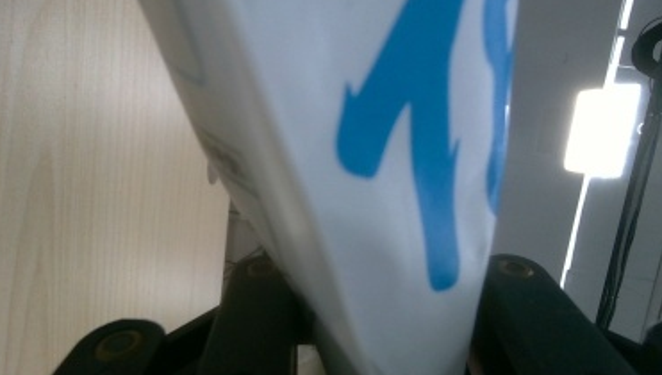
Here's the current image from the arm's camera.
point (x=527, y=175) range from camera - 6.7 ft.
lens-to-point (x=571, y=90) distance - 6.4 ft.
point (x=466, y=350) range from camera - 0.2 ft.
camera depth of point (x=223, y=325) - 0.2 ft.
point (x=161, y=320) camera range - 1.2 ft.
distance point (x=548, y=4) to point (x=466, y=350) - 7.7 ft.
